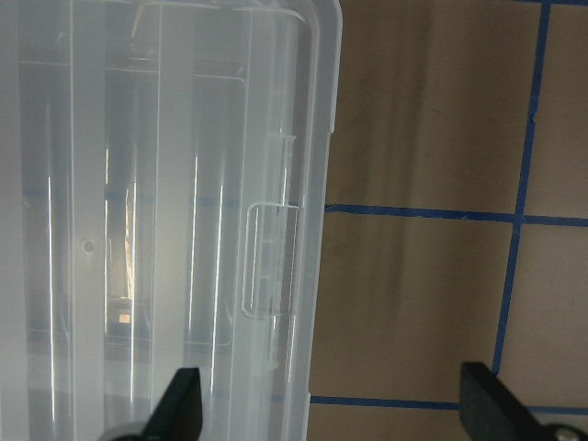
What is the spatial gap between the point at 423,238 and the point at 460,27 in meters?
0.231

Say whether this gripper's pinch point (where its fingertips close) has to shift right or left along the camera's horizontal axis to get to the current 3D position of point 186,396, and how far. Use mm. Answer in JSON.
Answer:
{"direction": "left", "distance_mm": 45}

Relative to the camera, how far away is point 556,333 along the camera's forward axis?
1.674 feet

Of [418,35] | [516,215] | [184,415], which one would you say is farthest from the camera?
[516,215]

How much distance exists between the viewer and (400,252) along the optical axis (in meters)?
0.493

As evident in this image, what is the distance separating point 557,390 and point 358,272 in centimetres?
29.1

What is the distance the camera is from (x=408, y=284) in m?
0.500

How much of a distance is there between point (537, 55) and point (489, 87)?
60 millimetres

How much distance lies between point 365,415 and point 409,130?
34.8cm

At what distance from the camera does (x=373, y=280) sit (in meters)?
0.499

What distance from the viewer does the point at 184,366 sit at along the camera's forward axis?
447 millimetres

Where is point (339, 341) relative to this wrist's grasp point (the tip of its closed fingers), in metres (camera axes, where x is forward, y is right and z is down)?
(0.351, 0.040, 0.087)

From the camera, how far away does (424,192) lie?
0.482 m

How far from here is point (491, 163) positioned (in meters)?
0.477

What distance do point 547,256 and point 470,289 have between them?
0.312 feet

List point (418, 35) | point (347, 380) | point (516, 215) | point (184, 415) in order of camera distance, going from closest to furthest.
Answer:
1. point (184, 415)
2. point (418, 35)
3. point (516, 215)
4. point (347, 380)

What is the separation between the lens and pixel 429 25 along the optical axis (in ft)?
1.484

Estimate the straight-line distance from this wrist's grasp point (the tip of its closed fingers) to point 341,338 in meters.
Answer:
0.363

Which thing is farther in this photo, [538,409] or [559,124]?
[538,409]

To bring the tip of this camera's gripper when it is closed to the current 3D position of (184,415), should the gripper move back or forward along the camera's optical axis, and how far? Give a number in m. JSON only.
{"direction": "back", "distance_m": 0.035}

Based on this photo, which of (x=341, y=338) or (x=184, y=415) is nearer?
(x=184, y=415)

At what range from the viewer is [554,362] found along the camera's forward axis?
51.7 centimetres

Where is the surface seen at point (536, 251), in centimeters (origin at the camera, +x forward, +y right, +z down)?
(49.4, 27.8, 3.6)

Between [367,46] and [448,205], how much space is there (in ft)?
0.646

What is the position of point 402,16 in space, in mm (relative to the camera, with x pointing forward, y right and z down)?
(451, 113, -215)

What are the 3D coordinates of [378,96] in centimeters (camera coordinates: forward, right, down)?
(46.4, 8.9, -13.5)

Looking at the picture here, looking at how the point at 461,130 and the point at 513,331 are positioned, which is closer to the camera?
the point at 461,130
